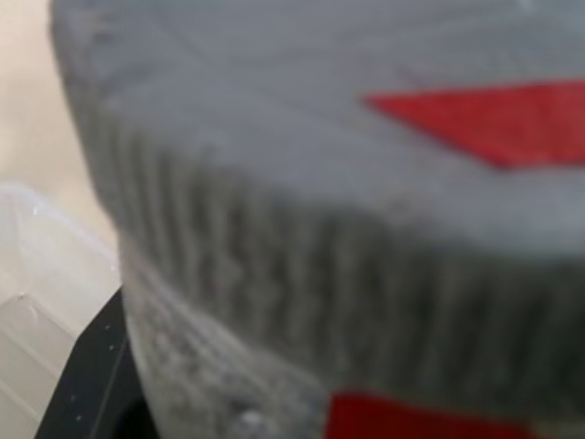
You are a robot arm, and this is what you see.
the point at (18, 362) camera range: 23 cm
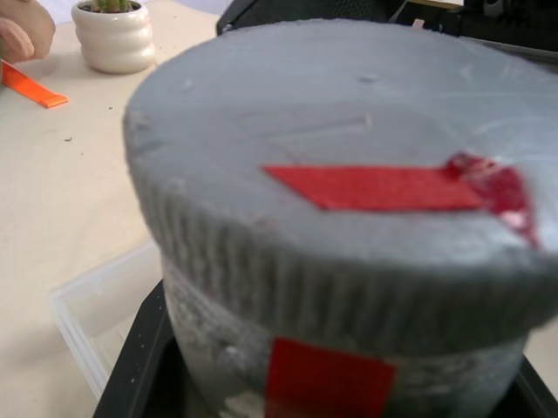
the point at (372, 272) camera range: 4 cm
